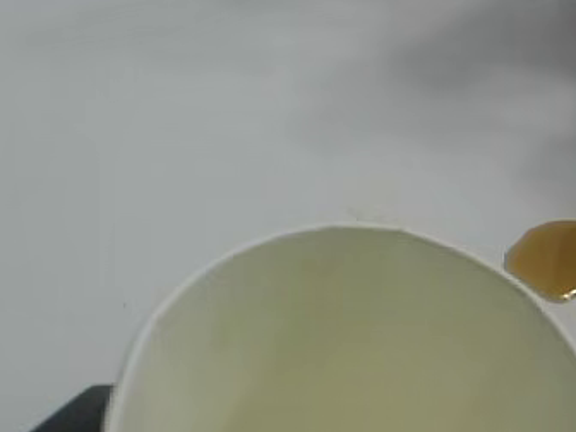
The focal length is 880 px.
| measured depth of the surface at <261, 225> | 28 centimetres |
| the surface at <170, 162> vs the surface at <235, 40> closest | the surface at <170, 162> |
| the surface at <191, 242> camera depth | 27 centimetres |
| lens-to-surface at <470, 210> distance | 28 centimetres |
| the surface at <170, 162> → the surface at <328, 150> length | 5 centimetres |
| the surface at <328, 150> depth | 30 centimetres |
